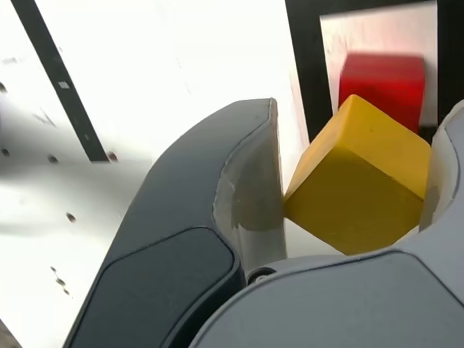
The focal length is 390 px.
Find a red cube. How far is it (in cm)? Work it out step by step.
Location: (385, 78)
Edges: (340, 81), (423, 95)
Size in the image = √((423 - 340)² + (95 - 81)²) = 84 px
Physical size ≈ 3.9 cm
Distance from the camera = focal length · physical size / size in the image = 390 · 3.9 / 84 = 18.1 cm
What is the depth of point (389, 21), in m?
0.210
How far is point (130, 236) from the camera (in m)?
0.075
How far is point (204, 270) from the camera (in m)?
0.067
